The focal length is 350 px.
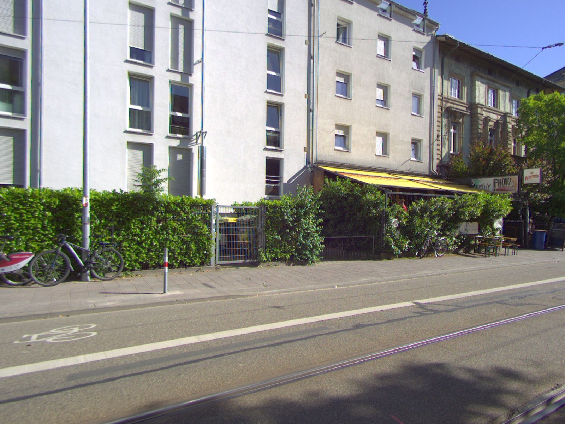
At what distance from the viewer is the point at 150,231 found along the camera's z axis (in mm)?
8851

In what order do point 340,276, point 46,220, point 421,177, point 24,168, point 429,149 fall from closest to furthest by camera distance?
point 46,220
point 340,276
point 24,168
point 421,177
point 429,149

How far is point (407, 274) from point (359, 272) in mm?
1406

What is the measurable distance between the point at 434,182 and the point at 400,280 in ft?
39.0

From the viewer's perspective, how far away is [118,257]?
8.00 m

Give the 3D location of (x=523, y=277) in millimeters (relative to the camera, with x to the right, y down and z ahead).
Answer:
(6277, 1642, 9075)

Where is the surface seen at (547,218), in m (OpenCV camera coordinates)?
(14.57, 0.37, 19.15)

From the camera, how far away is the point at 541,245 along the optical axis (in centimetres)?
1820

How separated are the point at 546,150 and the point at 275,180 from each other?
729 inches

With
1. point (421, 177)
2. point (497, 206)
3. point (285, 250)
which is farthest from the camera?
point (421, 177)

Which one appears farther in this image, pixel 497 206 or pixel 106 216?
pixel 497 206

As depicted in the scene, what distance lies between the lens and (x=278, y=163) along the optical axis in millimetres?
17682

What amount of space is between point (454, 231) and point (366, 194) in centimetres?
499

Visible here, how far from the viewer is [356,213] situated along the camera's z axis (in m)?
14.2

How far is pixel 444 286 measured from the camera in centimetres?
784

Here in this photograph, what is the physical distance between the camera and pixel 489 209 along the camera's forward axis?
623 inches

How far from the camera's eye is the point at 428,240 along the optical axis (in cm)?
1421

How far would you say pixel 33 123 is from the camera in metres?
12.2

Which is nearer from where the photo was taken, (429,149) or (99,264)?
(99,264)

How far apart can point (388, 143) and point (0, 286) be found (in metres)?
19.9

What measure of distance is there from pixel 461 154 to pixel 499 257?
1450cm

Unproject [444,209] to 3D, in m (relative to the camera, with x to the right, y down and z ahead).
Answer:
(6.72, -0.11, 14.49)

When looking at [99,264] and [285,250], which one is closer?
[99,264]
